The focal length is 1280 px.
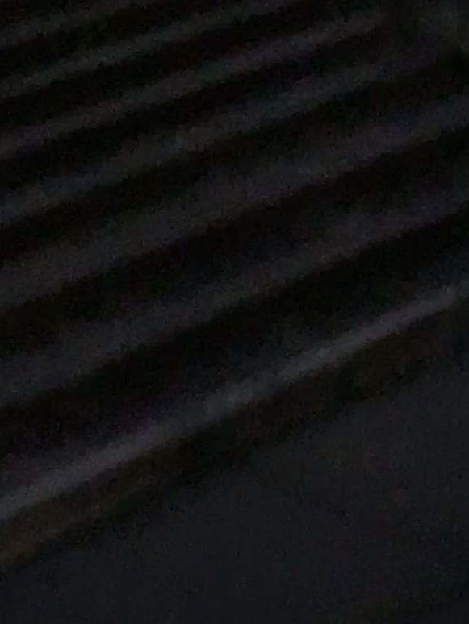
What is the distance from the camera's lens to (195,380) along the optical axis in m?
3.53

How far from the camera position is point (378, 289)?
12.7ft

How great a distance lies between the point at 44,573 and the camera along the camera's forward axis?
2862 mm

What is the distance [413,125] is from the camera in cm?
442

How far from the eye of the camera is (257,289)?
3.71 metres

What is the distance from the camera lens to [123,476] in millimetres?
3175

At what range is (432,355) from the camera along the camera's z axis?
3.58m

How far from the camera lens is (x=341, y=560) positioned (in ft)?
8.78
